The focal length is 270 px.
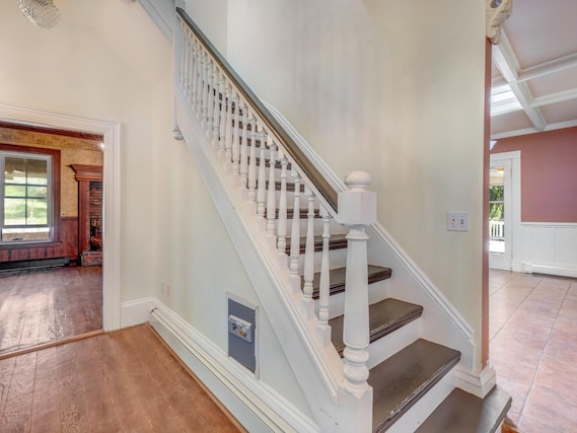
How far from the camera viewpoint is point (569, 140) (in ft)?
14.8

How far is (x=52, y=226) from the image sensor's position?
19.8 ft

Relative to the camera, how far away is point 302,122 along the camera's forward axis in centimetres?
275

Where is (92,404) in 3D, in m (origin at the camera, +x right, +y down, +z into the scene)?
(-1.17, 1.13, 1.69)

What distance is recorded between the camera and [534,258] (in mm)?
4814

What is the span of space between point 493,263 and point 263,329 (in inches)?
230

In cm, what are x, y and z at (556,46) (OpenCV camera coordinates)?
(269, -171, 262)

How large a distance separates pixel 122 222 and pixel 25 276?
3.93 metres

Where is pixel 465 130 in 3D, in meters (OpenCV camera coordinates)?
(1.02, -0.49, 1.52)

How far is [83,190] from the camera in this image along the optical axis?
6.29m

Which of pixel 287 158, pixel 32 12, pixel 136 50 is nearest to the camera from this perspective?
pixel 287 158

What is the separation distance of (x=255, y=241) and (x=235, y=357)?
2.44ft

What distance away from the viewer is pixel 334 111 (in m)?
2.41

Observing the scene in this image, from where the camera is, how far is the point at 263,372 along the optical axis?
1.42 meters

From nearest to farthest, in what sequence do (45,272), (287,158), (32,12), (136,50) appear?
(287,158) → (32,12) → (136,50) → (45,272)

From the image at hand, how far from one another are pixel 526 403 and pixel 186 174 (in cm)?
277

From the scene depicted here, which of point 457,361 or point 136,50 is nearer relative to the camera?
point 457,361

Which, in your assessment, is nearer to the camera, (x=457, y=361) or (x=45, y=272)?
(x=457, y=361)

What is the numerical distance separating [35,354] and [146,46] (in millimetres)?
2790

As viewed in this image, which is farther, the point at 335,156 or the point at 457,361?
the point at 335,156

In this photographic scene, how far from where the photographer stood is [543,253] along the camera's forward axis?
15.5 feet

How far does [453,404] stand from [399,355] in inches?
13.3

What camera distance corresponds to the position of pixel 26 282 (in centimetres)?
462
